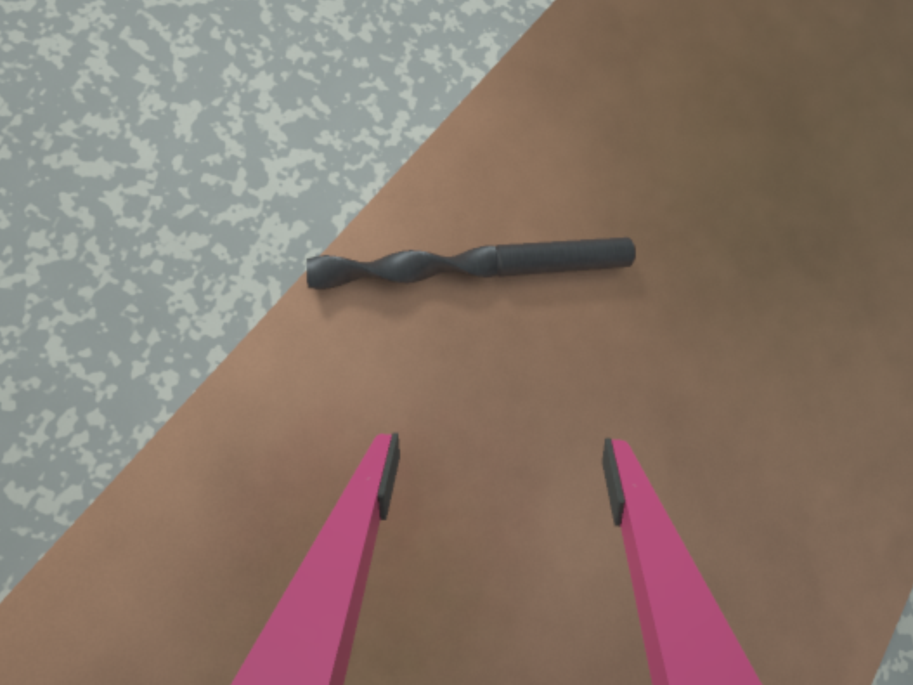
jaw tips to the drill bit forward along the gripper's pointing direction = 3.4 in
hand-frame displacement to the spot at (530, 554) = Right by 0.4 in, down by 3.0 in, forward by 1.3 in
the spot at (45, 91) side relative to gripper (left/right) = Left
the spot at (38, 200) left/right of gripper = Left
